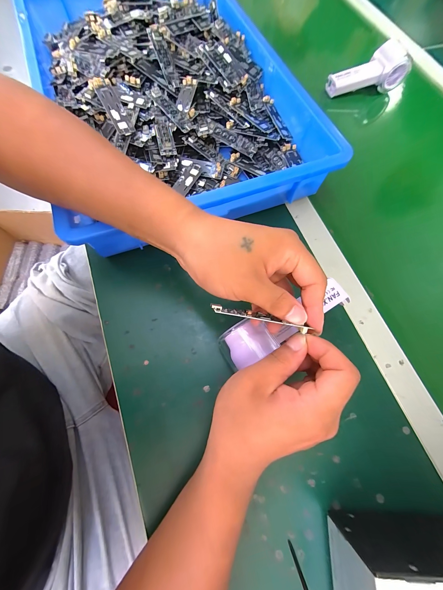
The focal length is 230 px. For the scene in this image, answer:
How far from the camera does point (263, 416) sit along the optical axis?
16.2 centimetres

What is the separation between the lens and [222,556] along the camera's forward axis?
0.547ft

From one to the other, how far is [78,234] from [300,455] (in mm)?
333

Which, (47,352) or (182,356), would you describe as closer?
(182,356)

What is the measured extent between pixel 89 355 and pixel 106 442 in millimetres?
146

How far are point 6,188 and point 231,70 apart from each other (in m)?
0.739

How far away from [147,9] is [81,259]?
47.3 cm

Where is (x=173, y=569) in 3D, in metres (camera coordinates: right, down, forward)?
(-0.035, 0.199, 0.163)

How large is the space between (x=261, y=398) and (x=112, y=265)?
25.4 cm

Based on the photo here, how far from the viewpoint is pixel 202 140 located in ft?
1.170

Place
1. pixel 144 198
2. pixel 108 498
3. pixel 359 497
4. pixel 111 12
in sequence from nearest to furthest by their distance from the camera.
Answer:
pixel 144 198 → pixel 359 497 → pixel 108 498 → pixel 111 12

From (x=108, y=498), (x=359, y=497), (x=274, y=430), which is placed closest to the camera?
(x=274, y=430)

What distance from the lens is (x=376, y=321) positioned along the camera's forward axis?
0.964ft

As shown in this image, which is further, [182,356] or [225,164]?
[225,164]

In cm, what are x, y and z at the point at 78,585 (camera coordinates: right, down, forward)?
(-18.8, 38.4, 29.7)

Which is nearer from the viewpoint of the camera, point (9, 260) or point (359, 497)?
point (359, 497)

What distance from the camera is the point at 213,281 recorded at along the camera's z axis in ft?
0.586

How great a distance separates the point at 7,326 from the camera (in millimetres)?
386

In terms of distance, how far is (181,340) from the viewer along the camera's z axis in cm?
27.7

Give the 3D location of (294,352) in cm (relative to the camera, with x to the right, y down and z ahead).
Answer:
(6.1, 4.8, 18.8)

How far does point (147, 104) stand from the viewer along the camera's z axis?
33.8 centimetres

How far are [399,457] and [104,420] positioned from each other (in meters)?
0.417

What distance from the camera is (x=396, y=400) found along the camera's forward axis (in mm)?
263
